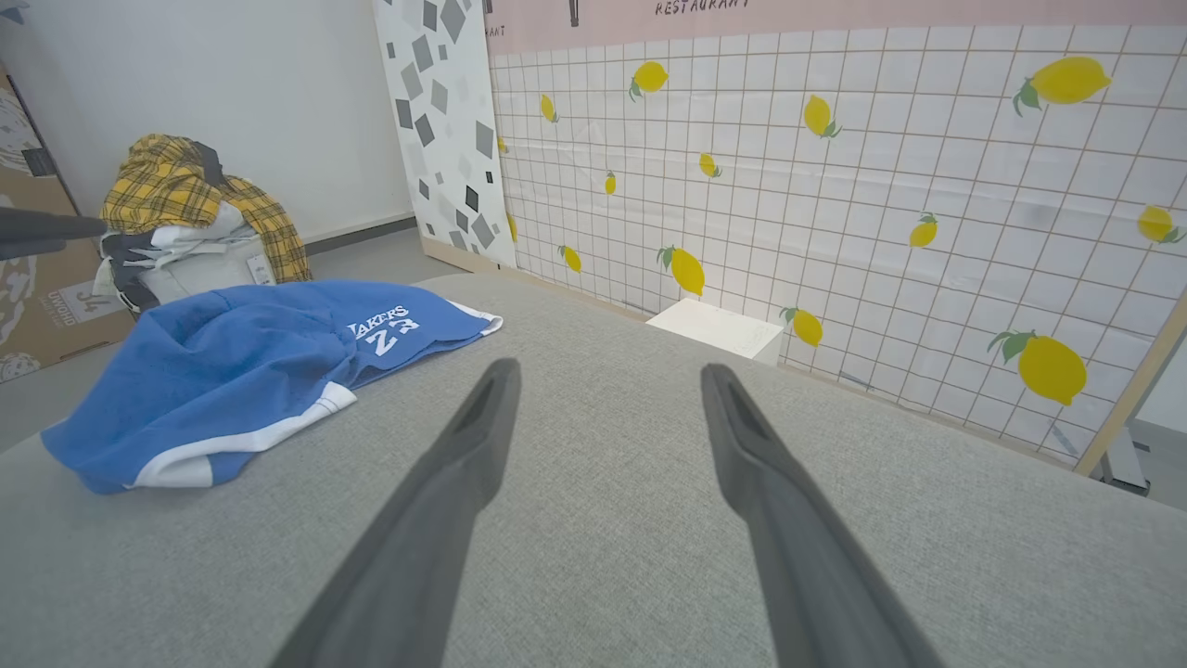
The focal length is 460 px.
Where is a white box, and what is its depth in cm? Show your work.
Location: (714, 328)
Endpoints: (663, 311), (778, 346)
Size in the image = √((778 - 663)² + (346 - 311)²) = 120 px
Physical size ≈ 22.5 cm
Depth = focal length × physical size / size in the image = 460 × 22.5 / 120 = 86.2 cm
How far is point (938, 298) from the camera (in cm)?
66.6
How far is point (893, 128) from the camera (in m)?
0.627
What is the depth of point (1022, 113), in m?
0.534
